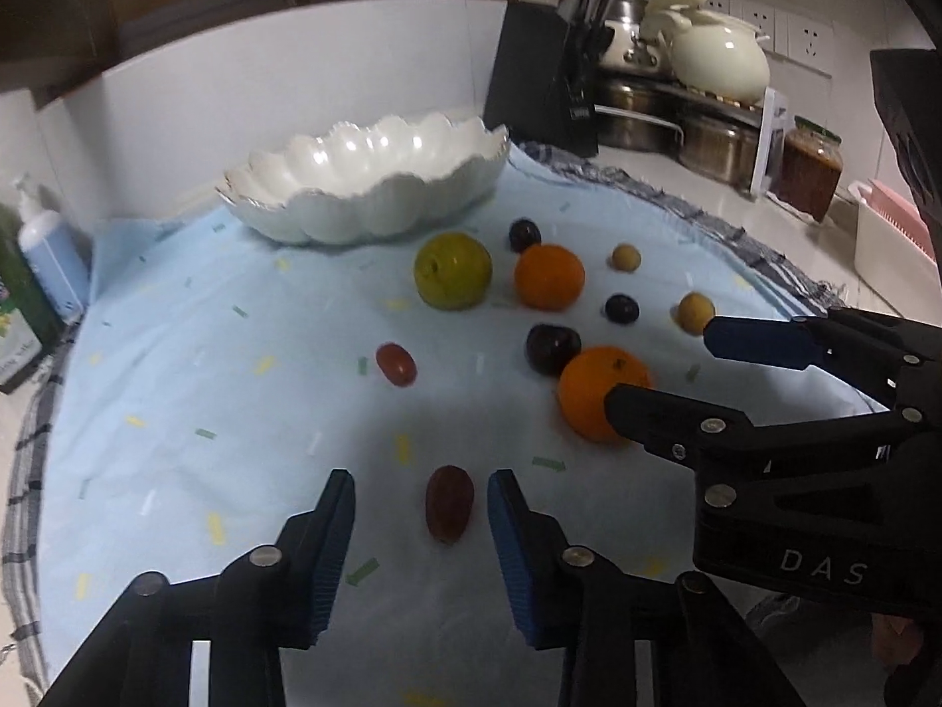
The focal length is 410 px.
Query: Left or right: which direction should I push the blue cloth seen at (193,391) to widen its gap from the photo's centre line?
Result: Left
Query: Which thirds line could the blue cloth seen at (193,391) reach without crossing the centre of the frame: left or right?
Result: Left
